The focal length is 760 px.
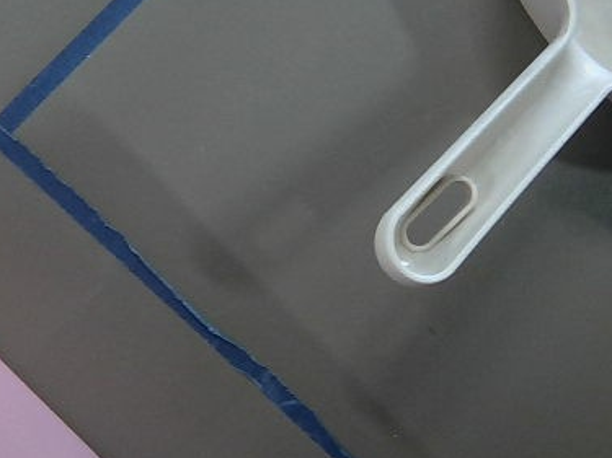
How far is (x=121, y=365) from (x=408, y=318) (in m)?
0.132

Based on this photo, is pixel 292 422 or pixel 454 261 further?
pixel 292 422

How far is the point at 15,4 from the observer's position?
0.334m

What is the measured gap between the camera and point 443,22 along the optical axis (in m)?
0.349

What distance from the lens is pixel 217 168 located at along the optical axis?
13.62 inches

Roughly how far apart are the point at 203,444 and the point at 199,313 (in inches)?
2.31

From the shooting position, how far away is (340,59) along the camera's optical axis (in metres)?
0.347

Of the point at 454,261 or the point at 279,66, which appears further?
the point at 279,66

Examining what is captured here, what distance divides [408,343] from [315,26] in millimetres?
153

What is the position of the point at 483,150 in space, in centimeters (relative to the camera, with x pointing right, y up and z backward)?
(6.7, 3.0, -28.4)

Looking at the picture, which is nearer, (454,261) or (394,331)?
(454,261)

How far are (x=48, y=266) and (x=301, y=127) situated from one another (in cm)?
12.9

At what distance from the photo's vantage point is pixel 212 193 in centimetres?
34.6

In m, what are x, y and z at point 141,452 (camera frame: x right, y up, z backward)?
(-0.074, -0.100, -0.351)

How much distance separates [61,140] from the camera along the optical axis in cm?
34.0

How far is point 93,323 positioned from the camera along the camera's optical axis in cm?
34.6

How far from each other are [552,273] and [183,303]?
0.568ft

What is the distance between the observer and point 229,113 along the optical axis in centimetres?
34.5

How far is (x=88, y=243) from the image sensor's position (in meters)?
0.344

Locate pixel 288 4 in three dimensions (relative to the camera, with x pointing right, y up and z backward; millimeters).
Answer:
(-8, 104, -343)

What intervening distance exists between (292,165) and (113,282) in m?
0.096
